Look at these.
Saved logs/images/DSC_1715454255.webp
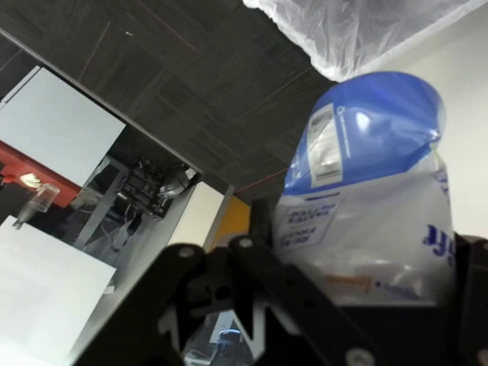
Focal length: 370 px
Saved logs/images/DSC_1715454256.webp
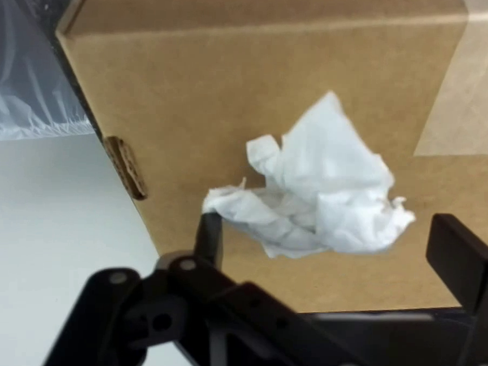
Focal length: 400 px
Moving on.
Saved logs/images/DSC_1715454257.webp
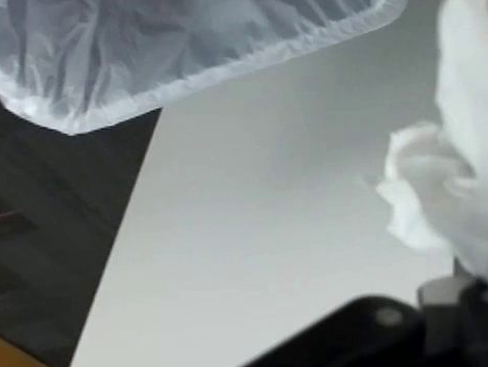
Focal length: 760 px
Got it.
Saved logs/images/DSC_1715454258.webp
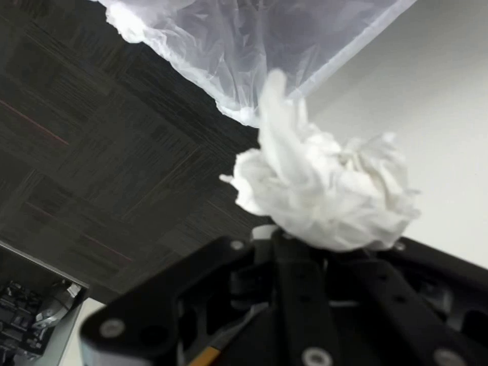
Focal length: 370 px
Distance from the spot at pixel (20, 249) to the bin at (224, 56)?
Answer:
Approx. 6.6 ft
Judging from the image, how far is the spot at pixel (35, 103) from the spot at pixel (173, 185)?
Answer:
Approx. 2.2 ft
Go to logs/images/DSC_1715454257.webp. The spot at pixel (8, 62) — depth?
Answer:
Approx. 2.3 ft
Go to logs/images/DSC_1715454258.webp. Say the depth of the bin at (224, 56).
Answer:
Approx. 2.0 ft
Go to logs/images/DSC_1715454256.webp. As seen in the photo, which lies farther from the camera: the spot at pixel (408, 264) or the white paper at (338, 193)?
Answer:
The spot at pixel (408, 264)
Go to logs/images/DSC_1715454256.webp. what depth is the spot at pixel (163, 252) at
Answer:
Approx. 0.7 ft
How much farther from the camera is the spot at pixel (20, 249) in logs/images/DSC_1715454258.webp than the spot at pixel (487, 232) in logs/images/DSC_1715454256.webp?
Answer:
6.2 ft
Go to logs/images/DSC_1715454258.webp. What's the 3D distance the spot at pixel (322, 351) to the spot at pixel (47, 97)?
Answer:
Approx. 5.3 ft
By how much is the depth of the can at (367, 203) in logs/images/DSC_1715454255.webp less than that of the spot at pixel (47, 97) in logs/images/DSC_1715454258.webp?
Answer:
4.3 ft
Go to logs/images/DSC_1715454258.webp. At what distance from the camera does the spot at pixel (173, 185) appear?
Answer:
Approx. 5.7 ft
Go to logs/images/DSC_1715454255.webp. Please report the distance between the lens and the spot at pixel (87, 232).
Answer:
Approx. 10.3 ft
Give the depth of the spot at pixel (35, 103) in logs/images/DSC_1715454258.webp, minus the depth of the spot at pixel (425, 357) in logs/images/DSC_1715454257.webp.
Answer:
4.4 ft
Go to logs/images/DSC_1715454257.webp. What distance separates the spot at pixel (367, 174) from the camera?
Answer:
Approx. 2.6 ft
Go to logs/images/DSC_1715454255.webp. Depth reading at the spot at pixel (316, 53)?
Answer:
Approx. 2.4 ft
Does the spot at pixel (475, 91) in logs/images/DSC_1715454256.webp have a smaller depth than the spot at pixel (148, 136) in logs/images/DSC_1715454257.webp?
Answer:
Yep
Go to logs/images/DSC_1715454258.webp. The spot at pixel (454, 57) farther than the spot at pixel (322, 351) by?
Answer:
Approx. 2.0 ft
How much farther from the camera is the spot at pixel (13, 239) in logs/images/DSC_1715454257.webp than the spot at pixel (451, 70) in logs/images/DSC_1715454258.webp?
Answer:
5.5 ft
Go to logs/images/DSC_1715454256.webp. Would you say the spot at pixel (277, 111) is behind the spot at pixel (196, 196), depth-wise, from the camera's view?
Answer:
Nope
